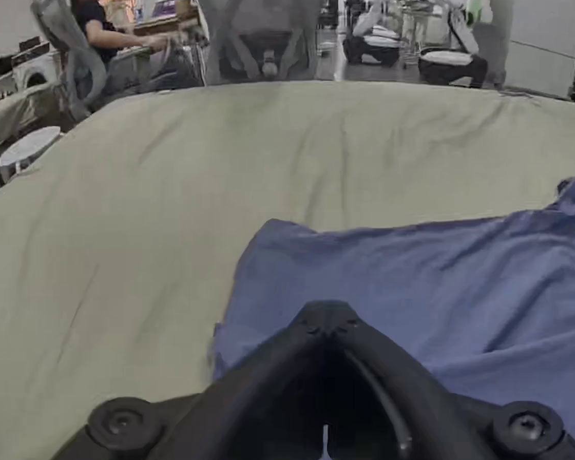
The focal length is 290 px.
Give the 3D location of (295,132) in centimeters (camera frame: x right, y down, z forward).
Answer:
(1.4, -19.5, 56.7)

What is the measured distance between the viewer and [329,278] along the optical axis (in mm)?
291

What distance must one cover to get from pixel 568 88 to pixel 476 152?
3.328m

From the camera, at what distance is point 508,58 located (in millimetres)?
2002

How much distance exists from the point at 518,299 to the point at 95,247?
0.516 metres

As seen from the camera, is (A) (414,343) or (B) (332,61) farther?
(B) (332,61)

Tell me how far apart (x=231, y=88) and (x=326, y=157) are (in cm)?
56.3

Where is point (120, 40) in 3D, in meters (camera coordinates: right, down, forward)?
(-0.799, -0.810, 1.007)

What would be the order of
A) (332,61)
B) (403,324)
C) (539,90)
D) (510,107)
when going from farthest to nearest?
(332,61)
(539,90)
(510,107)
(403,324)

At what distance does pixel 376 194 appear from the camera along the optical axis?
39.9 centimetres

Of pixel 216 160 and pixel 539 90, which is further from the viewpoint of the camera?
pixel 539 90

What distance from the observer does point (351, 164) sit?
465 millimetres

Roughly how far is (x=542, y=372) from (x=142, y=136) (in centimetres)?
80.3

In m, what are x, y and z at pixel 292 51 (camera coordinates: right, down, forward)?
(0.004, -0.656, 0.942)

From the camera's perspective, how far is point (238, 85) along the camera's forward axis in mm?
878

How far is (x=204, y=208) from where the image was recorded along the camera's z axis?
1.326ft

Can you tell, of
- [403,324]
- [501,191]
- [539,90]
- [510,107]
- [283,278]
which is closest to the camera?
[403,324]

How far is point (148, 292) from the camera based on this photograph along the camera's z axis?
0.981ft

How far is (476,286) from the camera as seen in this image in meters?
0.261

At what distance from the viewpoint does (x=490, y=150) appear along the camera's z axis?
47.1 centimetres

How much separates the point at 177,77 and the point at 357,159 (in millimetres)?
1279

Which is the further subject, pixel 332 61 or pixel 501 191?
pixel 332 61

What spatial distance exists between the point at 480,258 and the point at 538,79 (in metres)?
3.347
